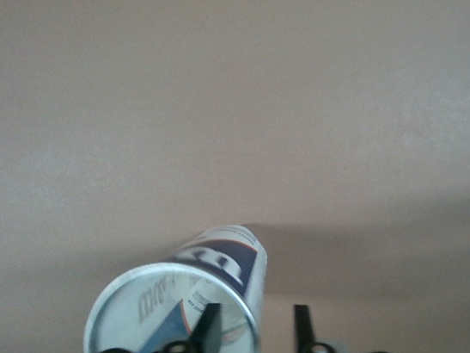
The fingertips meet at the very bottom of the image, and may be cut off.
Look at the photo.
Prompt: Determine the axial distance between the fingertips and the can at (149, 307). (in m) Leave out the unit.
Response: 0.027

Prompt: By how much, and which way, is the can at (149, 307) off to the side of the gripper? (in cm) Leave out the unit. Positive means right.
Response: -6.3

